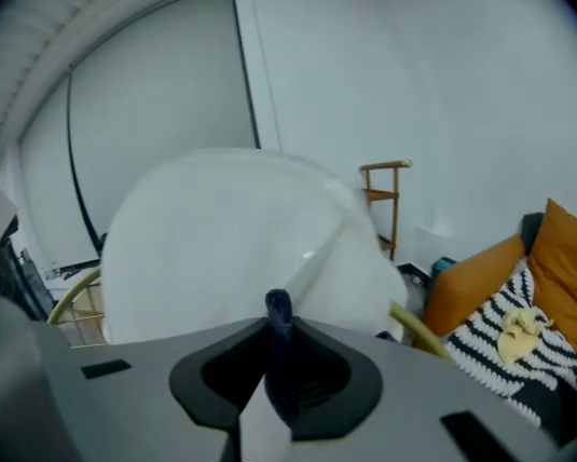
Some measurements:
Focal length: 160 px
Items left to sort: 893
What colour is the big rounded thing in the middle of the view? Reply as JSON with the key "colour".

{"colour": "white"}

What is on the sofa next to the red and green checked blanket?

The blanket on the sofa is striped in black and white, not checked in red and green, and a yellow cloth lies on it.

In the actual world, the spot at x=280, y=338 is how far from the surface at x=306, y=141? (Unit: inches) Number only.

34.6

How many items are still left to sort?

There are 893 items left to sort.

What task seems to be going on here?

Possibly handling a small dark blue item

